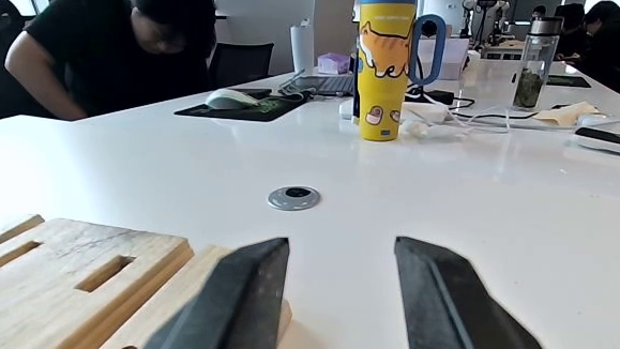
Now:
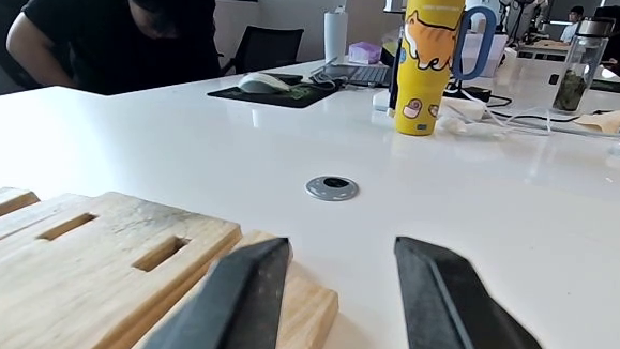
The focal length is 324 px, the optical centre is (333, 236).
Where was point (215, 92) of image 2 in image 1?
[183, 111]
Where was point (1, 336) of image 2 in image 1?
out of view
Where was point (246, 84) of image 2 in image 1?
[213, 100]
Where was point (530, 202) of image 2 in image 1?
[486, 198]
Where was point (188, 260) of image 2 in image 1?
[133, 278]
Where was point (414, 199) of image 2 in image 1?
[375, 203]
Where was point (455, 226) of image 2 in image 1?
[413, 226]
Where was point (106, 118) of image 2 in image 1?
[69, 142]
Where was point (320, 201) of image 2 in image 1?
[281, 212]
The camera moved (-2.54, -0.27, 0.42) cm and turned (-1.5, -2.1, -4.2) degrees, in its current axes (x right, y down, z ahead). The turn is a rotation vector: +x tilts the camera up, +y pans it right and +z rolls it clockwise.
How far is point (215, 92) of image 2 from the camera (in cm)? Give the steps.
Same point in image 1: (183, 111)
Lens distortion: small
With the camera's turn undone = (183, 111) rotated by (1.5, 2.1, 4.2) degrees = (205, 93)
Parallax in x = 205 − 215 = -10 px
Pixels from centre = 205 − 333 = -128 px
Depth = (focal length × move right − pixels from centre × move ahead) / parallax = (324 × (-2.54) − (-128) × 0.42) / (-10) = (-822.96 − (-53.76)) / (-10) = -769.2 / (-10) = 76.9 cm
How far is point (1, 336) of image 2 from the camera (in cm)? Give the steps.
Same point in image 1: out of view, so can't triangulate
Depth by eye ≈ 14.3 cm
